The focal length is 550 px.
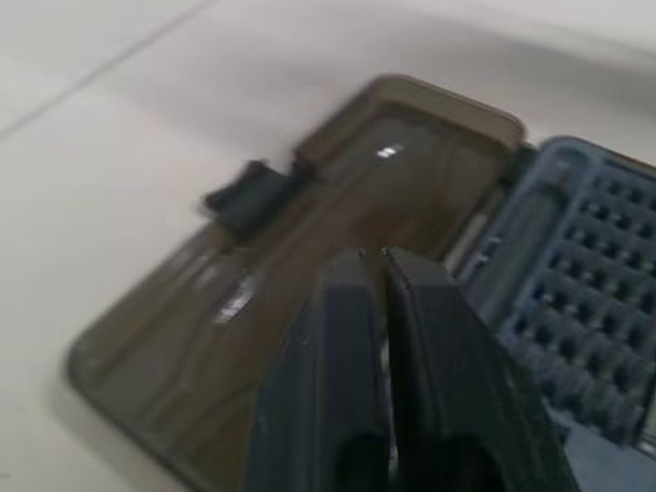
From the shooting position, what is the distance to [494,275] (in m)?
0.194

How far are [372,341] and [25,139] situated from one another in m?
0.254

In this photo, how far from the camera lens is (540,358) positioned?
6.87 inches

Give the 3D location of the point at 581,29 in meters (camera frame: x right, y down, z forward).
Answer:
(0.150, -0.128, 0.319)

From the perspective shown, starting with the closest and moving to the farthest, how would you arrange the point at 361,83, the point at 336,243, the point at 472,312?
the point at 472,312 → the point at 336,243 → the point at 361,83

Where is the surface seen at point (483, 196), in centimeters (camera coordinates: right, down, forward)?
(6.3, -2.0, 22.2)

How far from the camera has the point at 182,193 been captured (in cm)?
23.5

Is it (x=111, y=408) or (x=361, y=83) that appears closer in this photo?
(x=111, y=408)

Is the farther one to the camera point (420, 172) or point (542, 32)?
point (542, 32)

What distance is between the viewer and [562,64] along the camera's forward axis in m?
0.295

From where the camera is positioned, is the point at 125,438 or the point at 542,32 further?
the point at 542,32

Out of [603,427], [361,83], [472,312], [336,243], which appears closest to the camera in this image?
[472,312]

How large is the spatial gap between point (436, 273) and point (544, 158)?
17.4 cm

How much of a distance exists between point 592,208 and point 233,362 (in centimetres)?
14.9

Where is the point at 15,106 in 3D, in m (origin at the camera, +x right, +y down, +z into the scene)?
(-0.162, -0.073, 0.279)

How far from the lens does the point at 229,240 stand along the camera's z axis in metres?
0.212

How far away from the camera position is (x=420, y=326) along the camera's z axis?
0.231 feet

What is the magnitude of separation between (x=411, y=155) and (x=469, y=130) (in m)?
0.033

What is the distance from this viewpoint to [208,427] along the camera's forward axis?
16.7 centimetres

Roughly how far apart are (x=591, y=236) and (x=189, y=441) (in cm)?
15.9

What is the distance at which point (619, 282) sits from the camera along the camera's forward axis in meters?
0.193

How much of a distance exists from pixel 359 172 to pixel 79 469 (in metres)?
0.150

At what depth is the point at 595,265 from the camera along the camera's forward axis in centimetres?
19.8
